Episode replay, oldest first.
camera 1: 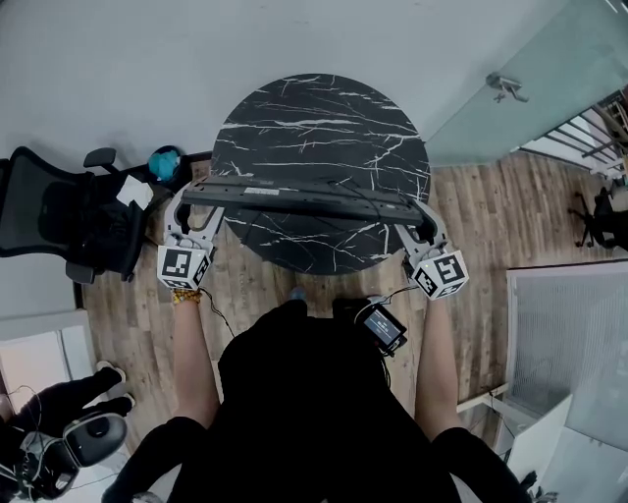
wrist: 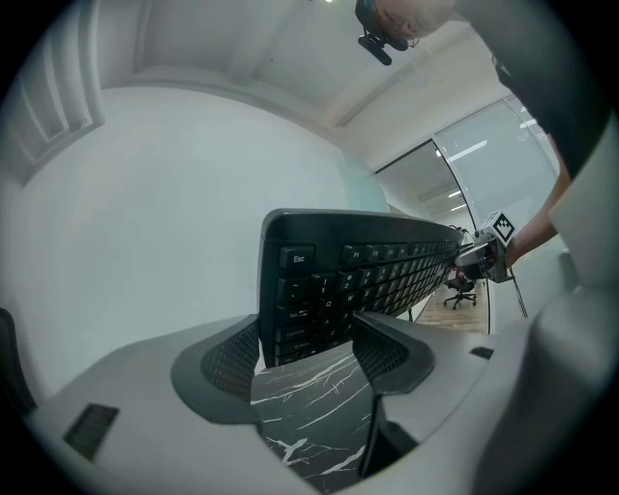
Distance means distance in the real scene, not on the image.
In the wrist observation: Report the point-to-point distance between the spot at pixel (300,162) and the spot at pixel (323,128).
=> 146.3 centimetres
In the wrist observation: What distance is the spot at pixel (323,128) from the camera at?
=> 190.1 centimetres
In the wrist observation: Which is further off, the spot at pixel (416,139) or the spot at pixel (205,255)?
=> The spot at pixel (416,139)
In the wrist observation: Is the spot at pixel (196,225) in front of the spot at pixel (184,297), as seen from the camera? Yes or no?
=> No
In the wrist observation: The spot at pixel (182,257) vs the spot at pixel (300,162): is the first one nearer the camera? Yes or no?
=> Yes
